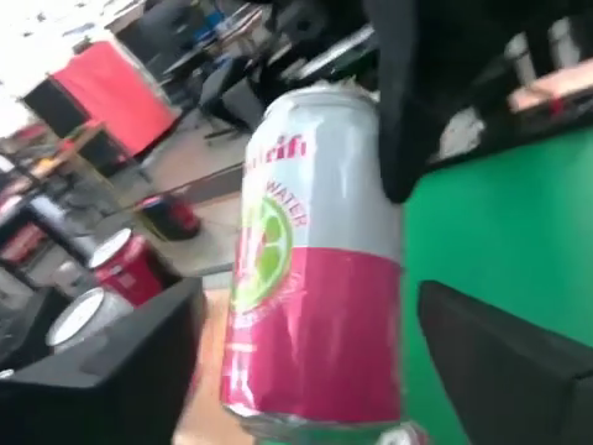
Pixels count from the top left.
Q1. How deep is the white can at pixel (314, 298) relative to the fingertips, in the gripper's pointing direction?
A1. About 1.5 centimeters.

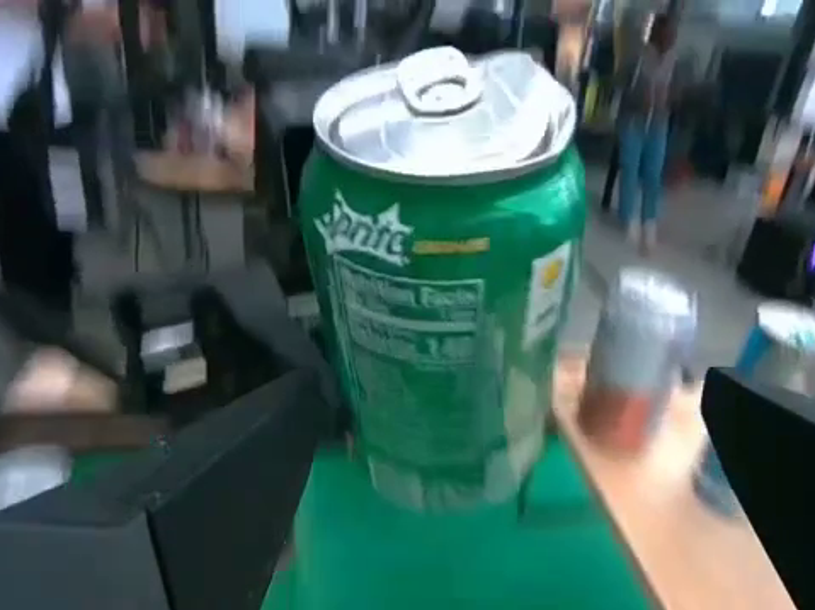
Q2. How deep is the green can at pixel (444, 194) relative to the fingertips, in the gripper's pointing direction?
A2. About 1.4 centimeters.

